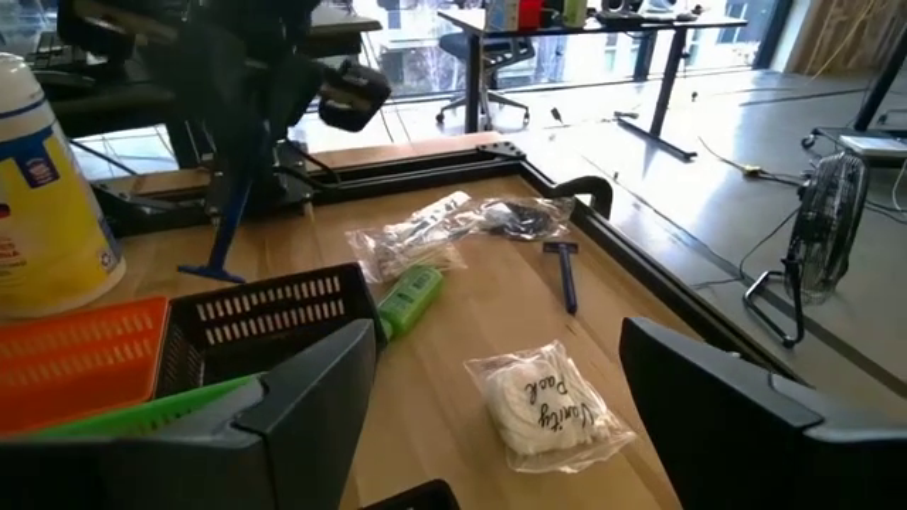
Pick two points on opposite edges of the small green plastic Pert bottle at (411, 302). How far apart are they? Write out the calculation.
Physical size ≈ 3.6 cm
Edges: (393, 288), (423, 312)
Size in pixels = sqrt((423 - 393)^2 + (312 - 288)^2) = 38 px
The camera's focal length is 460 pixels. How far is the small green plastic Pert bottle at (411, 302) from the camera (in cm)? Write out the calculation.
Distance = focal length * physical size / size in pixels = 460 * 3.6 / 38 = 43.6 cm
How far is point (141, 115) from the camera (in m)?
0.79
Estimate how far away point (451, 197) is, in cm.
57.6
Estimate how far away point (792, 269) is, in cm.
146.6
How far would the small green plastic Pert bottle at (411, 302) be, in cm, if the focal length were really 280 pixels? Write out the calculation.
Distance = focal length * physical size / size in pixels = 280 * 3.6 / 38 = 26.5 cm
